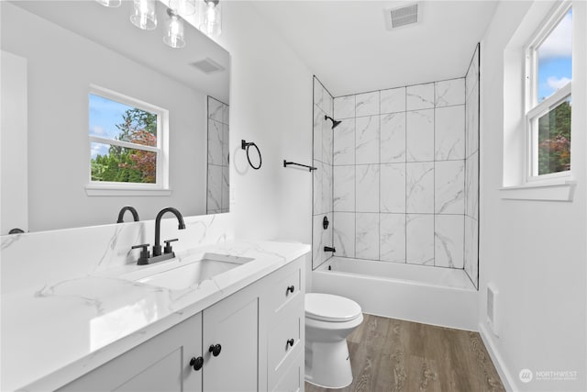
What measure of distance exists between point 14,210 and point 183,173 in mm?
675

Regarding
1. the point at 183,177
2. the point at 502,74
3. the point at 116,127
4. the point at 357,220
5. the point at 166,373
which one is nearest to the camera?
the point at 166,373

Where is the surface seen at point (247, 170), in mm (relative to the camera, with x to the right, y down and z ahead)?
(-311, -173, 1974)

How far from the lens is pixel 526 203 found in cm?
150

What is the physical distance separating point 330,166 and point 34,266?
10.4ft

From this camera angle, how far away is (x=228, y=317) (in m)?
0.93

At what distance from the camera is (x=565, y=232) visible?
1123 mm

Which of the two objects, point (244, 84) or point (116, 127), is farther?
point (244, 84)

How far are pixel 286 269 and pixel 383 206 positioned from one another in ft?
8.30

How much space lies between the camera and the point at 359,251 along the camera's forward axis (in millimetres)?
3695

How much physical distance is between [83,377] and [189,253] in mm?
865

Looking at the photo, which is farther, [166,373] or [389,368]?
[389,368]

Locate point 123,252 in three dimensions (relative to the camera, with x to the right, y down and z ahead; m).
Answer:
(-0.67, 0.22, 1.15)

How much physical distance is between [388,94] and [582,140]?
2740mm

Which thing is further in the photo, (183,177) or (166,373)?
(183,177)

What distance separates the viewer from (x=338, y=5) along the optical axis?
2025 mm

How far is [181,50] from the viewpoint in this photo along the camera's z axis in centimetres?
146

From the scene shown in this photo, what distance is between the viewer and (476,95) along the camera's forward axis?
2623 millimetres

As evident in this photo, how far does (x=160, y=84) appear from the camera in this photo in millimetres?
1334

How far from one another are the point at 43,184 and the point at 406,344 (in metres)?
2.45

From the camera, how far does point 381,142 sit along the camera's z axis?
3.60 metres

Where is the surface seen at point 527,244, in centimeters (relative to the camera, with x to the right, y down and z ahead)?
(118, 25, 148)

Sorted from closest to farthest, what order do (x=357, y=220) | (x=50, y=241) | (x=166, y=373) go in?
(x=166, y=373) < (x=50, y=241) < (x=357, y=220)
